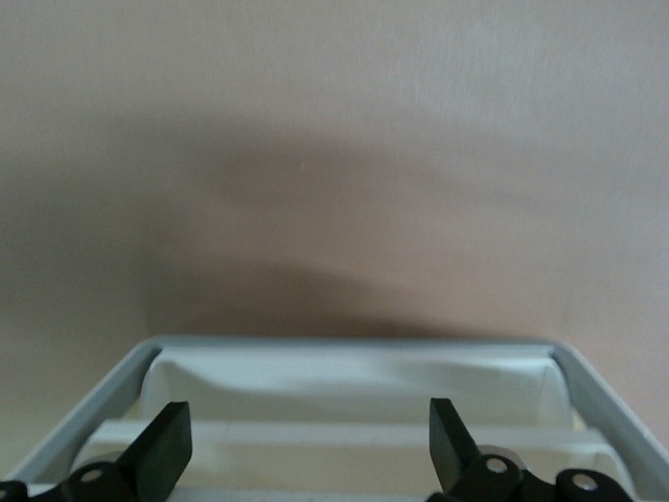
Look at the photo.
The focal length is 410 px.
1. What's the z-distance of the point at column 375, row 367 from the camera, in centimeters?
around 25 centimeters
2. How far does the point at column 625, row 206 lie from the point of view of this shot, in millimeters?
around 229 millimeters
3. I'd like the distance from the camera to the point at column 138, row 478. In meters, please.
around 0.11 meters
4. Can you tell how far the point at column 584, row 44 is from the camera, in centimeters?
around 20 centimeters
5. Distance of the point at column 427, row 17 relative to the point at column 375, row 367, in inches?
around 8 inches
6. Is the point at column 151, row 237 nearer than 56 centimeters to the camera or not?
yes
